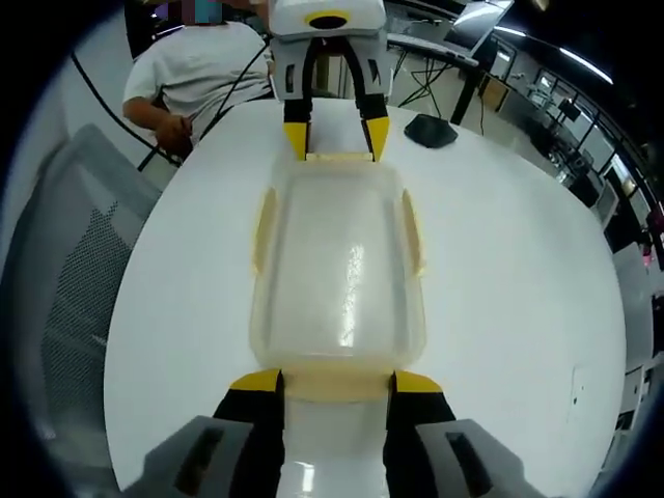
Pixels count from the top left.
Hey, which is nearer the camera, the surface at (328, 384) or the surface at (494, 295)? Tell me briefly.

The surface at (328, 384) is nearer.

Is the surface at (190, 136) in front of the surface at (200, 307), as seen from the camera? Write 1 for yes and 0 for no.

0

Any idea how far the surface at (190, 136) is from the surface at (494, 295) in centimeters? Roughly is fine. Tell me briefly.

About 77 cm apart.

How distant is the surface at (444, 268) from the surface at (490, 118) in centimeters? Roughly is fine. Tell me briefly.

About 298 cm.

